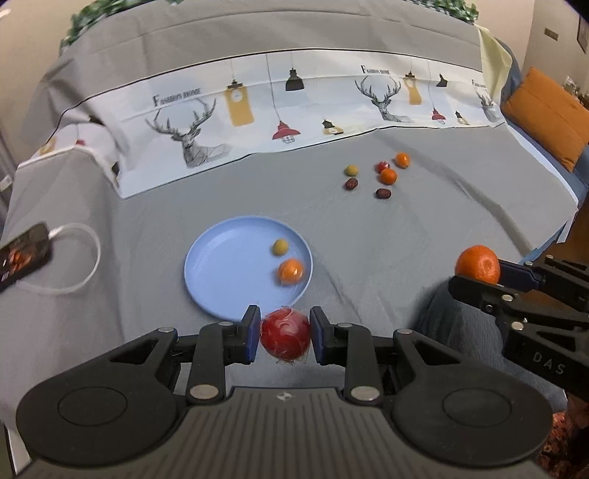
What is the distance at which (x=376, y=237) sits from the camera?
18.92 inches

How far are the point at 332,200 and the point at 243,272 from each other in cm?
24.0

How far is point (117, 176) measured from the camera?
1.812ft

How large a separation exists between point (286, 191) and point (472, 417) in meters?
0.542

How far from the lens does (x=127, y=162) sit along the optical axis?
578mm

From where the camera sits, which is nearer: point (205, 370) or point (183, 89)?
point (205, 370)

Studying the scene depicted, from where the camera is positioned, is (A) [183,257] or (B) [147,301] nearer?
(B) [147,301]

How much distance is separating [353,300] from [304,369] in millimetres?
128

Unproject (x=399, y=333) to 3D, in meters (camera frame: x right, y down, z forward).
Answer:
(0.042, 0.032, 0.093)

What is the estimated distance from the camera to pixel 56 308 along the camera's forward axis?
23.0 centimetres

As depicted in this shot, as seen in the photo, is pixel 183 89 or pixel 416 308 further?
pixel 183 89

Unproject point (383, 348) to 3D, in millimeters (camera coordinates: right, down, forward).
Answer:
(35, 37, 91)

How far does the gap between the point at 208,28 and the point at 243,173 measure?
0.412 metres

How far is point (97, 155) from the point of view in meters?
0.452

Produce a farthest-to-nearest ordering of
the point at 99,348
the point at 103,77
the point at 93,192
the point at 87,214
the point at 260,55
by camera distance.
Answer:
the point at 260,55, the point at 103,77, the point at 93,192, the point at 87,214, the point at 99,348

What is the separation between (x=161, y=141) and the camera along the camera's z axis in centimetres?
61.0

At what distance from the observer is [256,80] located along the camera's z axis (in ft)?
2.089

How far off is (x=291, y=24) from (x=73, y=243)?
0.734 meters

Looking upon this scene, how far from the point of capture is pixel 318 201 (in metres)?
0.541

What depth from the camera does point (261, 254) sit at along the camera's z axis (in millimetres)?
450

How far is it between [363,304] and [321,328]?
0.306 metres

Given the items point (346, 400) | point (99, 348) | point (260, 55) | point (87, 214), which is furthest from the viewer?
point (260, 55)

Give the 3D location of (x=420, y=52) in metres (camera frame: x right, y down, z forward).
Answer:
(0.482, -0.696, 0.712)
